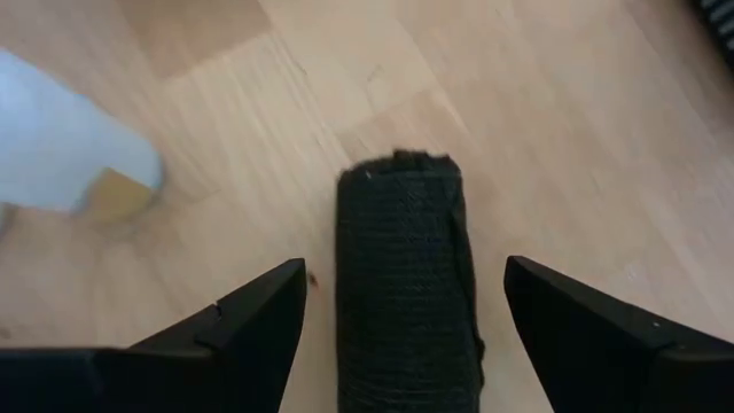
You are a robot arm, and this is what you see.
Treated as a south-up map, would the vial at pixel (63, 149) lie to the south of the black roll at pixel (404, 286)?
yes

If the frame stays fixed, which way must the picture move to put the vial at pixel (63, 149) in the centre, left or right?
right

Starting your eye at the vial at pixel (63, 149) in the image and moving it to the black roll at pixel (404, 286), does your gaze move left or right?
right

